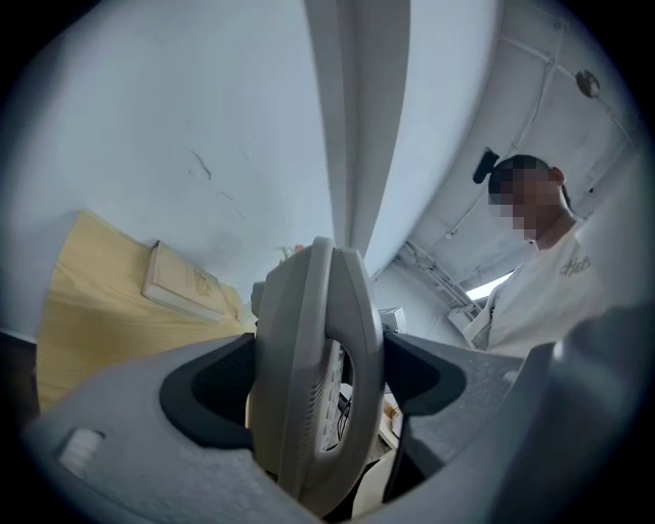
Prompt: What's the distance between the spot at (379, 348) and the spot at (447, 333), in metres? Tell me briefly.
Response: Just about 4.38m.

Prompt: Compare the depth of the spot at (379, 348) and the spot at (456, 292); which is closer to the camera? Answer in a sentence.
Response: Pretty sure it's the spot at (379, 348).

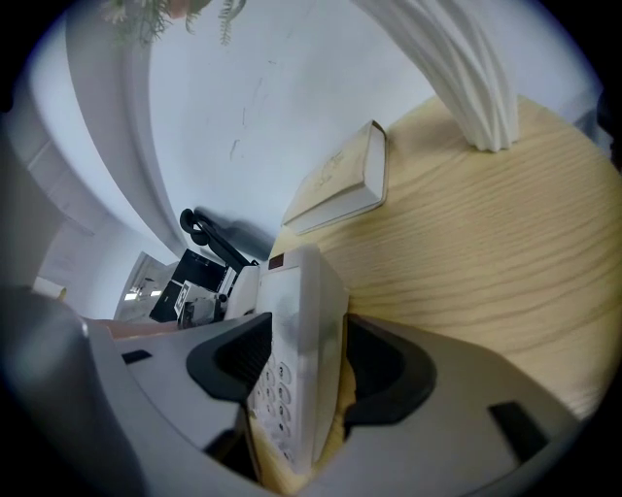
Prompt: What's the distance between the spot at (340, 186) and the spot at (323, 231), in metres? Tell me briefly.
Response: Just about 0.10m.

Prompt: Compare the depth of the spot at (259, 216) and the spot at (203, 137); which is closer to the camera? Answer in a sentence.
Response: Pretty sure it's the spot at (203, 137).

